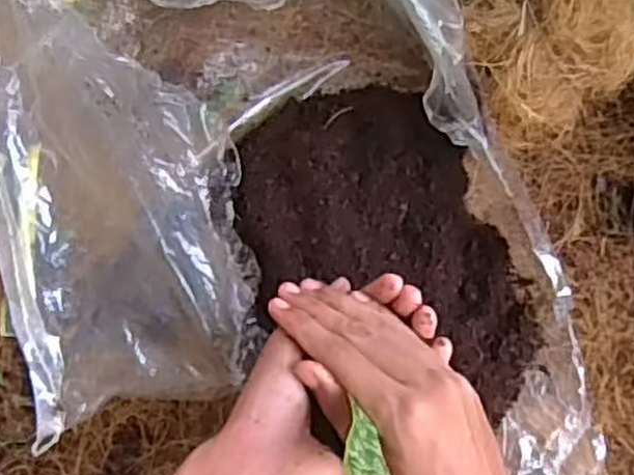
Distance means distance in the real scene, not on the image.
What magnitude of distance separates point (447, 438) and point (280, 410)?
3.33 inches

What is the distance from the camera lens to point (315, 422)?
0.425m

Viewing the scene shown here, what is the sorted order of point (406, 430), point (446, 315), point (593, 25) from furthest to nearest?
point (446, 315) → point (593, 25) → point (406, 430)

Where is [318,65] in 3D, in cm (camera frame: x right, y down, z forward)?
(0.0, -12.6, 55.8)

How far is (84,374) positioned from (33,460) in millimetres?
67

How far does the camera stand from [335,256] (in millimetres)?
537

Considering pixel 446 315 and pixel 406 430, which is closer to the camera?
pixel 406 430

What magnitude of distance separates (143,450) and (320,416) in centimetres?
16.6

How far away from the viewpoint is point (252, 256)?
53.6cm

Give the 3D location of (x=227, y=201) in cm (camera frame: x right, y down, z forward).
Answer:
(-6.2, -2.5, 52.8)

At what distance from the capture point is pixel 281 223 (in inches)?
20.63

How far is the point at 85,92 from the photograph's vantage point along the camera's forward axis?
0.484 metres

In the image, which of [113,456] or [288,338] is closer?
[288,338]

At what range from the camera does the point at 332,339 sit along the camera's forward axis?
1.369ft

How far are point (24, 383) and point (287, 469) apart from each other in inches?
9.11

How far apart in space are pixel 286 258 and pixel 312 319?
4.07 inches

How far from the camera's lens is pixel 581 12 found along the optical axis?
0.490 m

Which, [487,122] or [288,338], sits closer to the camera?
[288,338]

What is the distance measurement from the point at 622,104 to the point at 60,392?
43.4cm

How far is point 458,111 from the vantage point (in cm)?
48.0

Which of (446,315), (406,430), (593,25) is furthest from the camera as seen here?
(446,315)

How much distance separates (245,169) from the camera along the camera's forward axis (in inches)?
20.85

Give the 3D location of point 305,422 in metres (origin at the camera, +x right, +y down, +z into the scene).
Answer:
(-0.007, 0.096, 0.413)
